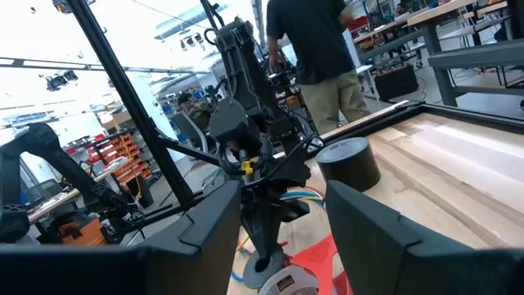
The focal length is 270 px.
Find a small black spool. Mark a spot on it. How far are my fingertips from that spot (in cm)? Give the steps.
Where the fingertips would meet: pixel (287, 190), depth: about 10.9 cm
Small black spool: pixel (346, 162), depth: about 46.9 cm
Forward = object depth - fingertip depth = 46.9 - 10.9 = 36.0 cm
Right of the fingertips: about 14.1 cm
Down from the fingertips: about 1.3 cm
Straight-line distance = sqrt(forward^2 + right^2 + down^2) = sqrt(36.0^2 + 14.1^2 + 1.3^2) = 38.7 cm
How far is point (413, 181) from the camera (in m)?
0.443
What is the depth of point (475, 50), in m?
1.471
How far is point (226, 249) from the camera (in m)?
0.075
